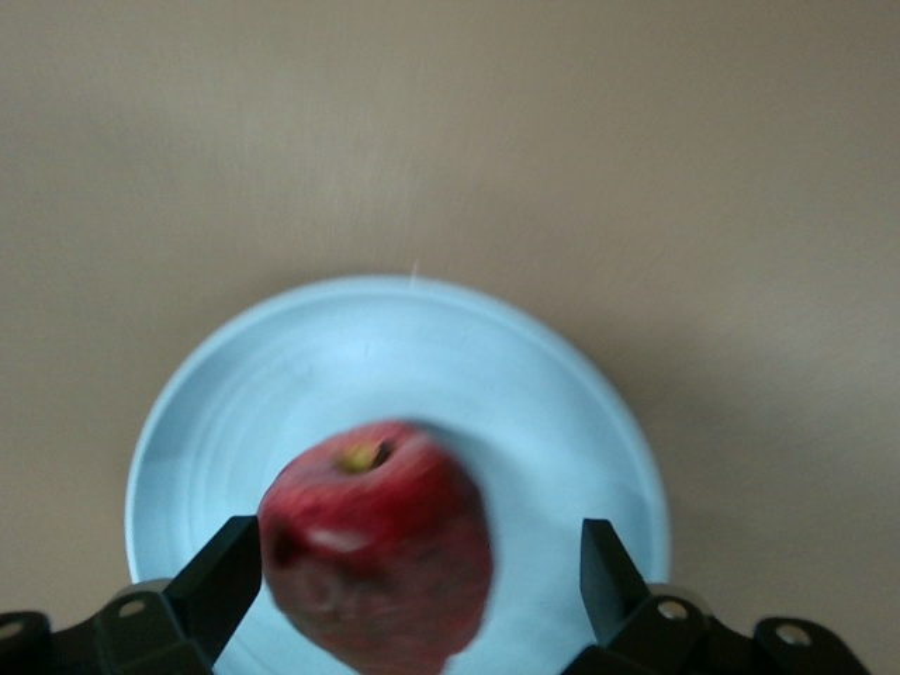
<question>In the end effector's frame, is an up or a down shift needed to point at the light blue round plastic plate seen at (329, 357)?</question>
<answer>For pointing at the light blue round plastic plate seen at (329, 357), the required vertical shift in gripper coordinates is up.</answer>
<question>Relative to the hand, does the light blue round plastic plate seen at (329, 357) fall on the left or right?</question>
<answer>To reach the light blue round plastic plate seen at (329, 357), the hand has to go left.</answer>
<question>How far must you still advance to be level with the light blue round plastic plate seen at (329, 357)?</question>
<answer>Measured along the approach axis, the fingertips are short of the light blue round plastic plate seen at (329, 357) by 38 millimetres.</answer>
